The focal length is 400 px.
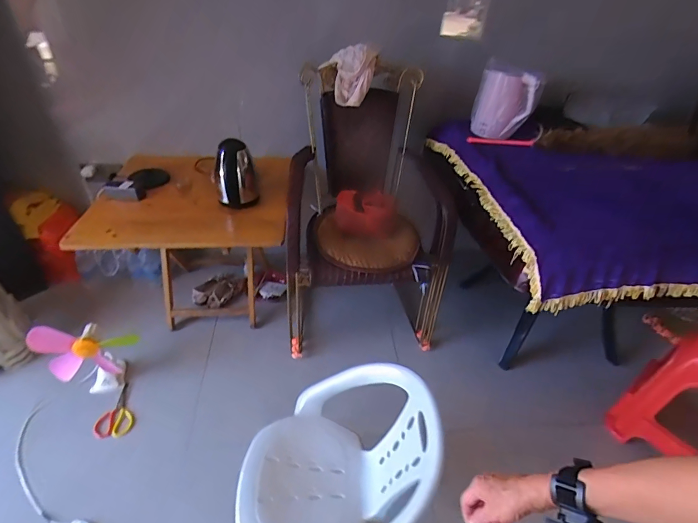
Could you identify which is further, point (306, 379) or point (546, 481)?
point (306, 379)

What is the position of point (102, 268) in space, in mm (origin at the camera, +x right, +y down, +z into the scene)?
(-1099, 31, 1789)

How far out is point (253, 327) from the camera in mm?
1701

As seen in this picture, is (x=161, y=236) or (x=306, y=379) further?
(x=306, y=379)

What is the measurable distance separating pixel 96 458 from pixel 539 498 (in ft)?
4.233

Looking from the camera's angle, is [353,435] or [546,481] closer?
[546,481]

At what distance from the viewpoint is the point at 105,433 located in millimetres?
1303

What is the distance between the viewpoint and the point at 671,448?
1.251 meters

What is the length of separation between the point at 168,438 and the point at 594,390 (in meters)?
1.616

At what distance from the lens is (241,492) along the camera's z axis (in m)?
0.923

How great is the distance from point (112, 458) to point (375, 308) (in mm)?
1025

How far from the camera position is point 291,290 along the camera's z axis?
143.8cm

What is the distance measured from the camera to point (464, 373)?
1651 mm

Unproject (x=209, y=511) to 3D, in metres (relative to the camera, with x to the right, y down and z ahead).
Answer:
(-0.431, 0.769, 1.235)

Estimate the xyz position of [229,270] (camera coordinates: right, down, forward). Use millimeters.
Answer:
(-580, 44, 1938)

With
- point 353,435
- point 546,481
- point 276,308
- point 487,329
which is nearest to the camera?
point 546,481

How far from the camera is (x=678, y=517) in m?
0.366

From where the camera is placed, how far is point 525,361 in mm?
1607

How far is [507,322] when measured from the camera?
1.578m

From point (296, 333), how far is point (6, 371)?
1049mm

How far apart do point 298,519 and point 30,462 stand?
2.729 feet

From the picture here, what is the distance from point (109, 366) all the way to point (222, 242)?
588mm

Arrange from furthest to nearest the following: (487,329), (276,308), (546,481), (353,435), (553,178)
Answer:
1. (276,308)
2. (487,329)
3. (553,178)
4. (353,435)
5. (546,481)
